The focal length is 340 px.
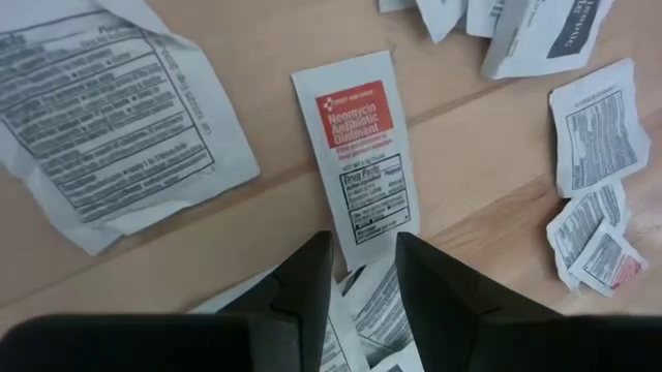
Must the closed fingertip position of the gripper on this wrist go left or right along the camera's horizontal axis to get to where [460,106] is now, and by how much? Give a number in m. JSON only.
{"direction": "right", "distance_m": 0.029}

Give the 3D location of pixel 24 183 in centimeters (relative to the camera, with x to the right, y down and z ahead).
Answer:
(-6.0, -0.1, 6.5)

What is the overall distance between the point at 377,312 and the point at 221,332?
0.083 meters

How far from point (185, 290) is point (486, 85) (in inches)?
4.08

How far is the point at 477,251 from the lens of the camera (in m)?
0.123

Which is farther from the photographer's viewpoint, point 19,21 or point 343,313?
point 343,313

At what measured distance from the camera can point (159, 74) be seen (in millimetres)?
69

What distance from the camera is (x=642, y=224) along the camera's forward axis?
162 mm

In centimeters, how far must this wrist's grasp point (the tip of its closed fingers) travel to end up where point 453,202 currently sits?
3.3

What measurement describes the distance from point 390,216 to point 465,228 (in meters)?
0.033

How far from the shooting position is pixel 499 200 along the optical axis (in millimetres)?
120

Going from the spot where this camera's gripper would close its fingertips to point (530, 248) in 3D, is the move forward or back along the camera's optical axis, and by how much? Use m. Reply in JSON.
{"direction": "forward", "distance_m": 0.025}

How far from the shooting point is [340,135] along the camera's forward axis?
89 mm

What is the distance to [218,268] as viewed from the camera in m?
0.084

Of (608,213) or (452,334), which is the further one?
(608,213)

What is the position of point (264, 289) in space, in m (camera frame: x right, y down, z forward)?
(-0.013, 0.021, 0.068)

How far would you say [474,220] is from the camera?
11.7cm

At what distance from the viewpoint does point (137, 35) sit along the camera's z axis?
6.6 cm

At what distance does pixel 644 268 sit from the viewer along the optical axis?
17.7cm

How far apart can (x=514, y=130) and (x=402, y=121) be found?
0.151ft

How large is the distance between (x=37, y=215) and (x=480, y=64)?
11.7 centimetres

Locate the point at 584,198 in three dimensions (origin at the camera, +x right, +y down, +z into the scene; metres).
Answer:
(0.105, 0.005, 0.138)

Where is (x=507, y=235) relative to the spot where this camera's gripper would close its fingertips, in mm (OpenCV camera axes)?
(56, 0, 17)

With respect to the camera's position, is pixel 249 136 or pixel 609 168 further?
pixel 609 168

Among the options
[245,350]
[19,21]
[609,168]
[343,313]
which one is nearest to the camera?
[245,350]

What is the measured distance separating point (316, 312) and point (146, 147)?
0.052 meters

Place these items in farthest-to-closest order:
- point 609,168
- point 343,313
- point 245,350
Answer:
point 609,168
point 343,313
point 245,350
